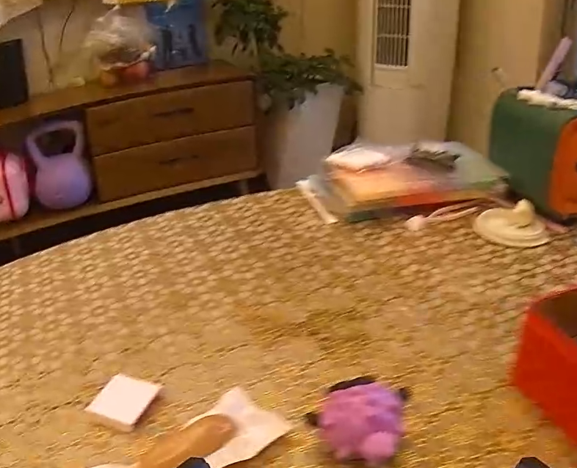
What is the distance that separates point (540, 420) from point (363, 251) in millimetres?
267

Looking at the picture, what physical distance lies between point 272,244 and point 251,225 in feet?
0.185

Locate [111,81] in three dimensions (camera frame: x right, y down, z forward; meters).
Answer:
(-0.542, -0.475, 1.576)

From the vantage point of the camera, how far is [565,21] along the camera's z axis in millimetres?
1406

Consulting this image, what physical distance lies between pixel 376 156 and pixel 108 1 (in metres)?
1.256

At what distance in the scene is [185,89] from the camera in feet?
5.041

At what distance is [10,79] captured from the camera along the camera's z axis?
1.551m

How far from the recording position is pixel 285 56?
1.674 metres

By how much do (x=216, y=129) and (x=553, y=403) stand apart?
1410 millimetres

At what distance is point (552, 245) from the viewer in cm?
55.6

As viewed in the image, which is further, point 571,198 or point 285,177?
point 285,177

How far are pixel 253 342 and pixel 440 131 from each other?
1.579 meters

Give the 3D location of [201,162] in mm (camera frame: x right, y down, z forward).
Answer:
(-260, -217, 1626)

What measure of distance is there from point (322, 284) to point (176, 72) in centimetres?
139.6

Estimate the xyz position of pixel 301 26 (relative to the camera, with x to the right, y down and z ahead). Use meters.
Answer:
(0.026, -0.698, 1.756)

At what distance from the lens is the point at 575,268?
511 mm

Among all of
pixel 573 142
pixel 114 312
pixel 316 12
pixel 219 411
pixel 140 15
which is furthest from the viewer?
pixel 316 12

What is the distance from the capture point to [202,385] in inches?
15.15

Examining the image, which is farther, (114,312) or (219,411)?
(114,312)

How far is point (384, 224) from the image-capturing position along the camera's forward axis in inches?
24.03

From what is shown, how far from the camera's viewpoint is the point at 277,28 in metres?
1.726

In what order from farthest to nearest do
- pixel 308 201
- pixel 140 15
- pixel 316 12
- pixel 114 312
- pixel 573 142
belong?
pixel 316 12 > pixel 140 15 > pixel 308 201 > pixel 573 142 > pixel 114 312
